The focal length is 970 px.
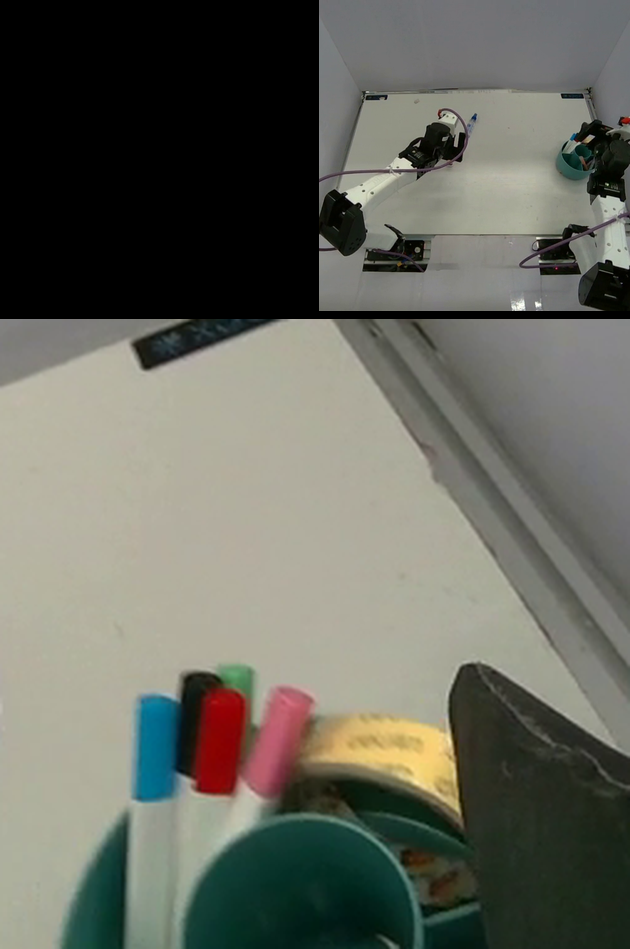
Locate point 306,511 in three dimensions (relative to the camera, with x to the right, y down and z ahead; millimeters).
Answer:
(-5, -61, 481)

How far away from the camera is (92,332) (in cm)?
60.2

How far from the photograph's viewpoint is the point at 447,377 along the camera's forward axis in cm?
54.9

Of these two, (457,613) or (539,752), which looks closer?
(539,752)

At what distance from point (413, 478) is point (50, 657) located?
19.6 cm

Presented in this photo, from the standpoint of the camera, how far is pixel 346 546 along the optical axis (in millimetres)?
465

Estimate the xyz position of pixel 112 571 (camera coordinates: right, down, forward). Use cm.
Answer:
(-10.1, -3.2, 48.0)

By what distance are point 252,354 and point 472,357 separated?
0.13 metres

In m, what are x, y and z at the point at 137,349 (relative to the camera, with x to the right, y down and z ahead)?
(-0.107, -0.172, 0.575)

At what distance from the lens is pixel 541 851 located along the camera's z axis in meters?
0.11

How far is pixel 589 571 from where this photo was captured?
18.23 inches

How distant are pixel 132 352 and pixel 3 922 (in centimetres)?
34.3

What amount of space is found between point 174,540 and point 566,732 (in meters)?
0.39

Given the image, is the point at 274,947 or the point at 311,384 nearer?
the point at 274,947

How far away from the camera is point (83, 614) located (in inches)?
18.39

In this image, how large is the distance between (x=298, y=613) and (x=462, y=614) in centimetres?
7.4

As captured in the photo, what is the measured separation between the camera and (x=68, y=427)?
0.55 m

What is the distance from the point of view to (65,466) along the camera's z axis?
52.8cm

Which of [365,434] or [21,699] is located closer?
[21,699]

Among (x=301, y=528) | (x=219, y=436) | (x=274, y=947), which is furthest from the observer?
(x=219, y=436)

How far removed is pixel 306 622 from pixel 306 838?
185 millimetres

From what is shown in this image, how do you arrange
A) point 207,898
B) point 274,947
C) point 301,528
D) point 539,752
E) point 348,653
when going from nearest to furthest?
point 539,752, point 207,898, point 274,947, point 348,653, point 301,528

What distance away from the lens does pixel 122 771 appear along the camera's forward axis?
0.42m
